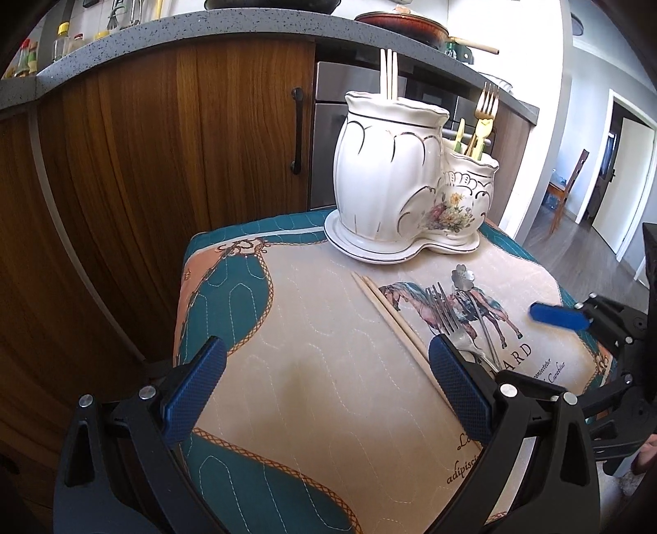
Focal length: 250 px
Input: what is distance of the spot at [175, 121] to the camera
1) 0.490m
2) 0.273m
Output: 2) 0.273m
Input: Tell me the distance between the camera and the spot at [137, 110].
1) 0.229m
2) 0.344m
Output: 1) 0.229m
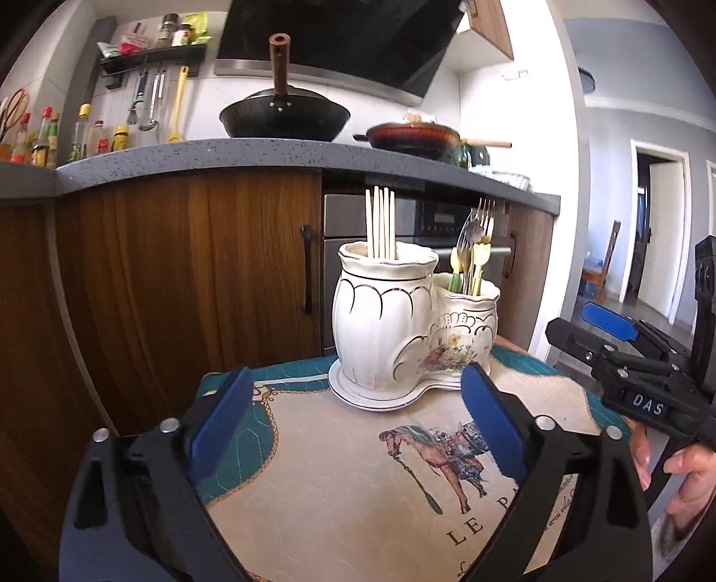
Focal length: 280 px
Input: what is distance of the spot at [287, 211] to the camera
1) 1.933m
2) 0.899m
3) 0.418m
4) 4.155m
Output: 3) 0.418m
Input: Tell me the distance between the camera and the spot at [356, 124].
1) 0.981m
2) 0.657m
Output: 1) 0.981m
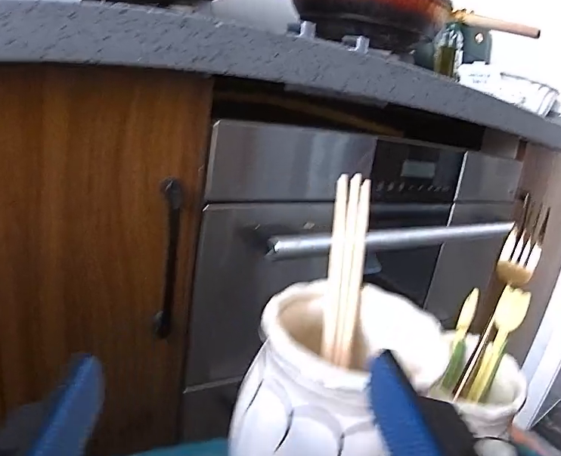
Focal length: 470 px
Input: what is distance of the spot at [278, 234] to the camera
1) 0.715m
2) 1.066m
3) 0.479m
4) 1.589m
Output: 3) 0.479m
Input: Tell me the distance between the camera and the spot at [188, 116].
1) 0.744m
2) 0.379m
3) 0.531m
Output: 2) 0.379m
